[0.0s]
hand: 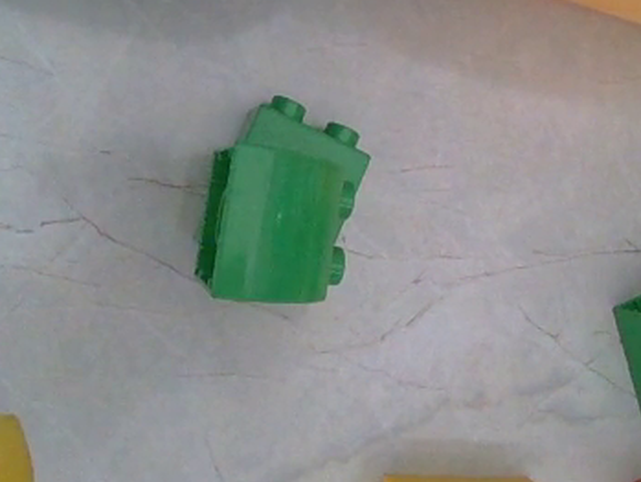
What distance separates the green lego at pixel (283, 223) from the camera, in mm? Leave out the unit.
151
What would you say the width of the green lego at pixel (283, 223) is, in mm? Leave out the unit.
32
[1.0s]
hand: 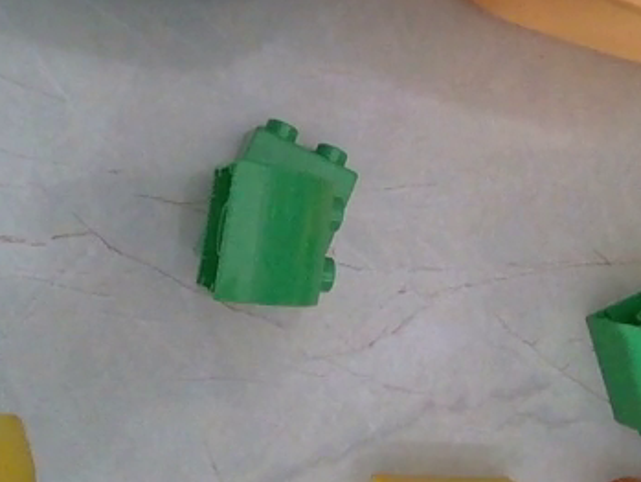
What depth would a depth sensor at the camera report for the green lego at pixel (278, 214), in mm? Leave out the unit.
166
